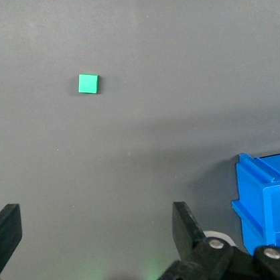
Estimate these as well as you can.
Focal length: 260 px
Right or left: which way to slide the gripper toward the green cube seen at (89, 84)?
With respect to the fingers, the green cube seen at (89, 84) is located on the left.
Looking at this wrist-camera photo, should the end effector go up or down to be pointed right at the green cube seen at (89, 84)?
Per the wrist feed, pointing the jaws at the green cube seen at (89, 84) needs a move up.
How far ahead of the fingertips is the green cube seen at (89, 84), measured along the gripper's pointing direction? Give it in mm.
Depth-wise, along the approach, the green cube seen at (89, 84) lies in front of the fingers by 370 millimeters.
